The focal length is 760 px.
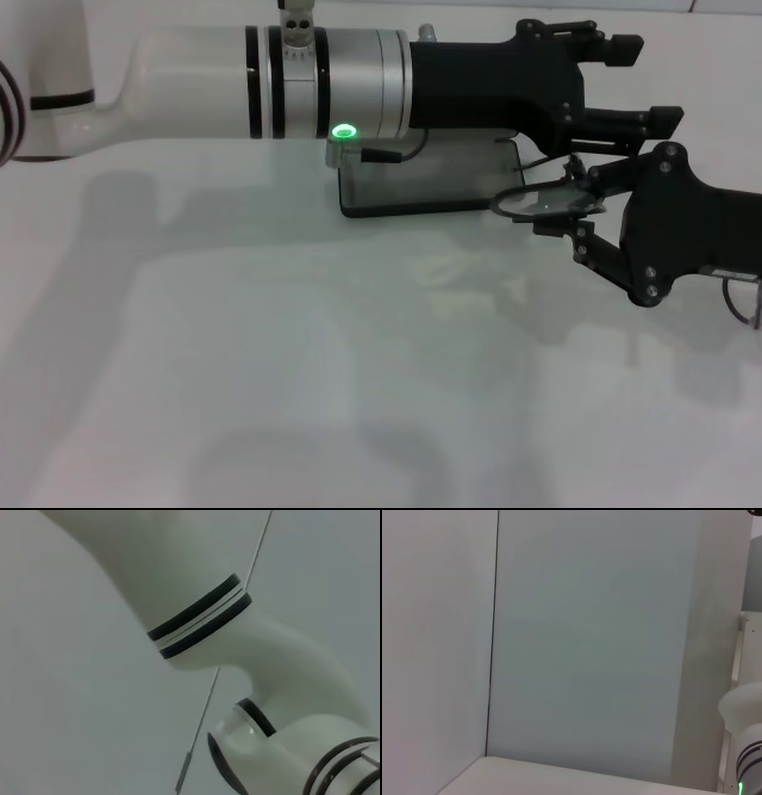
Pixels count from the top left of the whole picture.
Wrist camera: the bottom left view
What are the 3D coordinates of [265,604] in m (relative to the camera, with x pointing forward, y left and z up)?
(0.742, -0.073, 0.046)

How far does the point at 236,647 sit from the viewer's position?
40.4 centimetres

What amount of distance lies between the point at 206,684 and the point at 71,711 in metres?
0.132

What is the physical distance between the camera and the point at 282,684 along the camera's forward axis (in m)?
0.414

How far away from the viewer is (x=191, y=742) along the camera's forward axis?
740mm

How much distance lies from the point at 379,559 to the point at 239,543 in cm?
13.9

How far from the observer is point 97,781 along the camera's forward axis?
0.733 metres

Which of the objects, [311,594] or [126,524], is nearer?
[126,524]

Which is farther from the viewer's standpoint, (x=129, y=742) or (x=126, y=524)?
(x=129, y=742)

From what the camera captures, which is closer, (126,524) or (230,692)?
(126,524)

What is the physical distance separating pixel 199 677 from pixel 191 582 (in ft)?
1.159

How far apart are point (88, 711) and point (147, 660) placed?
7.5cm

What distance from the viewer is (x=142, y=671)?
0.738 metres

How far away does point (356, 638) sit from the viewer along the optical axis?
745 mm

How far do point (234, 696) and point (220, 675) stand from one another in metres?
0.026

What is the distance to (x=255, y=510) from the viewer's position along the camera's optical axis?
74.2 centimetres

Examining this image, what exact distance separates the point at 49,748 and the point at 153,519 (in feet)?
1.298

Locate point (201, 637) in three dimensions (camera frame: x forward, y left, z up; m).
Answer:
(0.397, -0.006, 0.008)

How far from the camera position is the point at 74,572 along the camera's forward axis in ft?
2.414

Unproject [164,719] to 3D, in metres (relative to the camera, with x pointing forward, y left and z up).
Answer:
(0.738, 0.025, -0.065)

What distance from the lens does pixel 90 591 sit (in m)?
0.736
